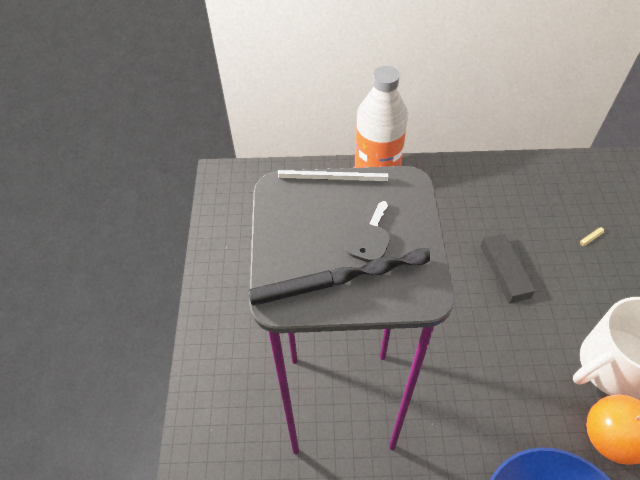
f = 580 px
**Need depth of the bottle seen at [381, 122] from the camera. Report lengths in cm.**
68.4

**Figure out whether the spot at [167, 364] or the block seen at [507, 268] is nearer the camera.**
block seen at [507, 268]

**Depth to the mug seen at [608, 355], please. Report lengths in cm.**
59.2

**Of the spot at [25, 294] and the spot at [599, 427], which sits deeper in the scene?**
spot at [25, 294]

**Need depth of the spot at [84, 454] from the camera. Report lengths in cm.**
136.6

